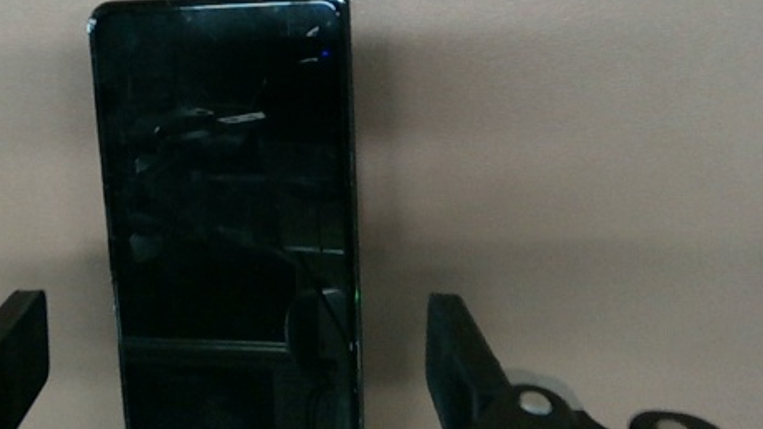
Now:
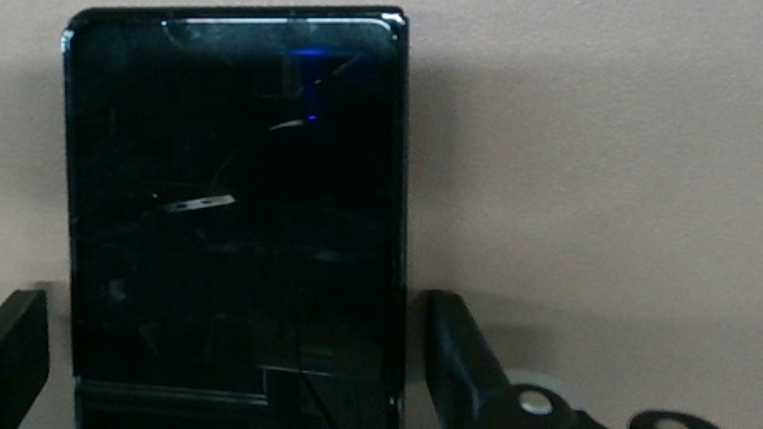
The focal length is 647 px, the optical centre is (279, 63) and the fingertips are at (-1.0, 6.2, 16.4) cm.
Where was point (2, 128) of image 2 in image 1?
[45, 97]
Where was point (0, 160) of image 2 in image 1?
[46, 121]
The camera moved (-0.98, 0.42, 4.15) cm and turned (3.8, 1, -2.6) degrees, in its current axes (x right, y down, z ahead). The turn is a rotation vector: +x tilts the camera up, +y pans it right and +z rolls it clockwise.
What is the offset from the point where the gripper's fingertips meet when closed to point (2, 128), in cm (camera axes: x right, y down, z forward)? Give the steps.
In image 1: (45, 97)
Lens distortion: small
Without the rotation = (45, 97) rotated by (-3.8, -1, 2.6) degrees = (29, 130)
Disparity in x = 29 - 2 = 27 px
Pixels from centre = 29 - 279 = -250 px
Depth = (focal length * move right - pixels from centre * move ahead) / disparity = (647 * (-0.98) - (-250) * 4.15) / 27 = (-634.06 - (-1037.5)) / 27 = 403.44 / 27 = 14.9 cm
Right of the camera = (x - centre x) * depth / focal length = (2 - 279) * 14.9 / 647 = -6.4 cm
Down from the camera = (y - centre y) * depth / focal length = (128 - 63) * 14.9 / 647 = 1.5 cm
Offset = (right, down, depth) - fingertips = (-6.4, 1.5, 14.9) - (-1.0, 6.2, 16.4) = (-5.4, -4.7, -1.5) cm
Between the fingers? no
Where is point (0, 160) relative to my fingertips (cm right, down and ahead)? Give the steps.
In image 1: (46, 121)
Lens distortion: small
Without the rotation = (46, 121) rotated by (-3.8, -1, 2.6) degrees = (28, 154)
Disparity in x = 28 - 0 = 28 px
Pixels from centre = 28 - 279 = -251 px
Depth = (focal length * move right - pixels from centre * move ahead) / disparity = (647 * (-0.98) - (-251) * 4.15) / 28 = (-634.06 - (-1041.65)) / 28 = 407.59 / 28 = 14.6 cm
Right of the camera = (x - centre x) * depth / focal length = (0 - 279) * 14.6 / 647 = -6.3 cm
Down from the camera = (y - centre y) * depth / focal length = (160 - 63) * 14.6 / 647 = 2.2 cm
Offset = (right, down, depth) - fingertips = (-6.3, 2.2, 14.6) - (-1.0, 6.2, 16.4) = (-5.3, -4.0, -1.8) cm
Between the fingers? no
